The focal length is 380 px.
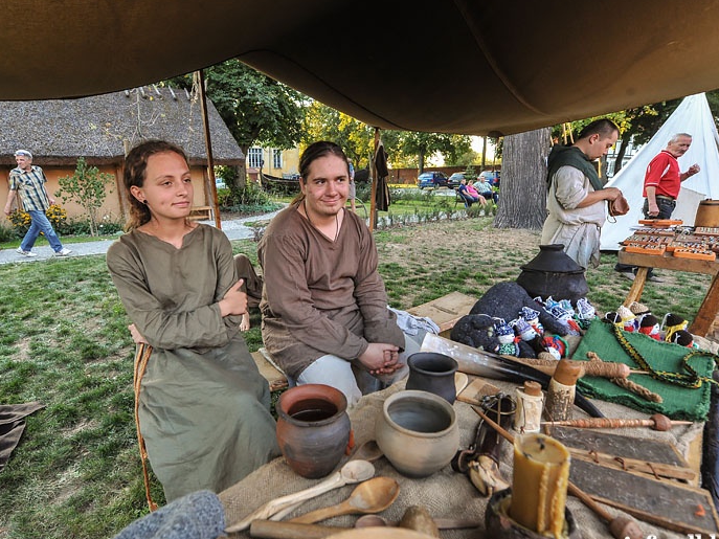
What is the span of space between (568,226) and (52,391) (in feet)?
15.9

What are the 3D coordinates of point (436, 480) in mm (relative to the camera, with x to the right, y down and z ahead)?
(219, 621, 1120)

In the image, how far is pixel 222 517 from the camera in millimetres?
833

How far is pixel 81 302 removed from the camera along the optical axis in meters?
4.80

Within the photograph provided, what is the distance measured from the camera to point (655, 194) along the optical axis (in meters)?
5.77

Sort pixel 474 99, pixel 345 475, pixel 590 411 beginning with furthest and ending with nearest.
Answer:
pixel 474 99
pixel 590 411
pixel 345 475

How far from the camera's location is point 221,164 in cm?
1448

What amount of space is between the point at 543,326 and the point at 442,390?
4.62ft

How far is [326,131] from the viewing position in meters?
22.7

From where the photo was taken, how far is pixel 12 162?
32.4ft

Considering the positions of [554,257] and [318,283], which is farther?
[554,257]

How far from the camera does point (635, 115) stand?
1894cm

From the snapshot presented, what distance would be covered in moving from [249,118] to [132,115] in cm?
482

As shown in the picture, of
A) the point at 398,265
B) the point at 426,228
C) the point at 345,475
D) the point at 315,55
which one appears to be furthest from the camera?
the point at 426,228

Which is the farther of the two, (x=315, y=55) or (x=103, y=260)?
(x=103, y=260)

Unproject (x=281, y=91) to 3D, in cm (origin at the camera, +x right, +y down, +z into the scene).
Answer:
(-351, -771, 1638)

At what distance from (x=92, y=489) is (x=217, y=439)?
3.58 feet

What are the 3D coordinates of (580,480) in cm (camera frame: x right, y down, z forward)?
(64, 63, 118)

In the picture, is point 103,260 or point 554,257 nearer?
point 554,257

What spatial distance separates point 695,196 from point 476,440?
9361 mm

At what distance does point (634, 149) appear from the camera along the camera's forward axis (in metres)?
30.1

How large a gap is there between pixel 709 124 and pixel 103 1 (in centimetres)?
1111

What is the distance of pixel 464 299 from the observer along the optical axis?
14.6 feet
